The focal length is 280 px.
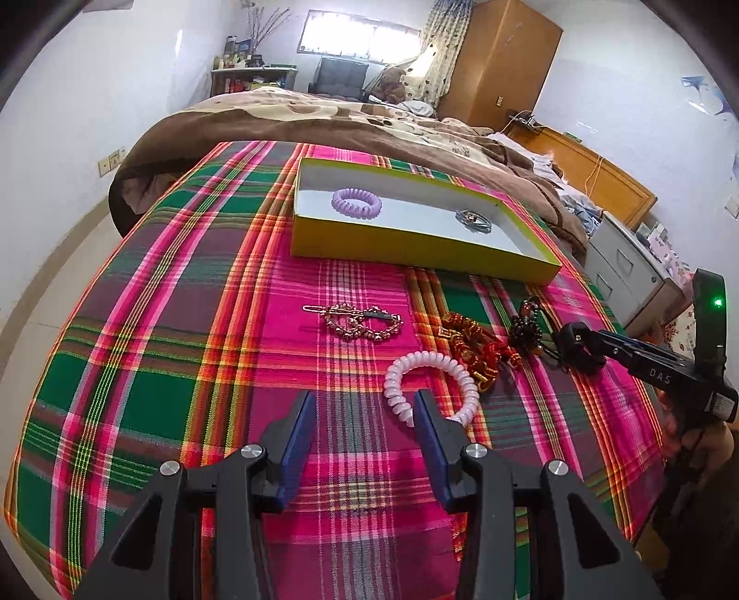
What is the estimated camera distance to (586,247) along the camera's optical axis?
891 millimetres

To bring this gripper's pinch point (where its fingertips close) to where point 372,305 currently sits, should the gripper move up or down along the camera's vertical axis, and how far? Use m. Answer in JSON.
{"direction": "up", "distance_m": 0.047}

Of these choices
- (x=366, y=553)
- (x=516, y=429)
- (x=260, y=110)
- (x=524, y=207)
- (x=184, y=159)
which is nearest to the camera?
(x=366, y=553)

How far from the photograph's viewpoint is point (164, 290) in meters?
0.154

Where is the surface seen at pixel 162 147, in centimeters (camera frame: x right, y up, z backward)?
(-55.4, 47.6, -50.9)

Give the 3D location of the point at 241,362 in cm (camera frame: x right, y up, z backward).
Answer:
(-6.6, -2.1, -14.0)

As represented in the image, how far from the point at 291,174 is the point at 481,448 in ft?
1.140

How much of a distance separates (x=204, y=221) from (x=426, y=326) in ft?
0.675

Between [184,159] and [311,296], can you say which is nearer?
[311,296]

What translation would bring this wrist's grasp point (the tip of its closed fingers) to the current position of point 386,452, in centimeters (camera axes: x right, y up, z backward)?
(1.0, -2.8, 0.3)

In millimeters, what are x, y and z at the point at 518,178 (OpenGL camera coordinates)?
(618, 584, -921)

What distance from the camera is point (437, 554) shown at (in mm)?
95

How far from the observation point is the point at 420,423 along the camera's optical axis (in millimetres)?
104

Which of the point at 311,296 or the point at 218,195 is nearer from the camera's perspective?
the point at 311,296

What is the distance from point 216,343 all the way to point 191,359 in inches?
0.68

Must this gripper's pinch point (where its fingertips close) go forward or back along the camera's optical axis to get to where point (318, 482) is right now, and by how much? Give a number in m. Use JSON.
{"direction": "back", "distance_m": 0.021}

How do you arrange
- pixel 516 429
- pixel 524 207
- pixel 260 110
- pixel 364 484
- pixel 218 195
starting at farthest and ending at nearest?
pixel 260 110 > pixel 524 207 > pixel 218 195 > pixel 516 429 > pixel 364 484

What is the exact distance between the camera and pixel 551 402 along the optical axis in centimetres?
17.1

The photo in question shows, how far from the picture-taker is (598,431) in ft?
0.526

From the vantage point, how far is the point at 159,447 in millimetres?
95

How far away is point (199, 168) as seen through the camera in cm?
28.3

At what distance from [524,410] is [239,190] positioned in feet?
1.074

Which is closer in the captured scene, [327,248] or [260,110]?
[327,248]

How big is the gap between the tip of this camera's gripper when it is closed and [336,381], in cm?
2.3

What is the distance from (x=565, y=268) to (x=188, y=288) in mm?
457

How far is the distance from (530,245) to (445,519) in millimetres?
321

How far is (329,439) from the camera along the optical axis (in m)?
0.126
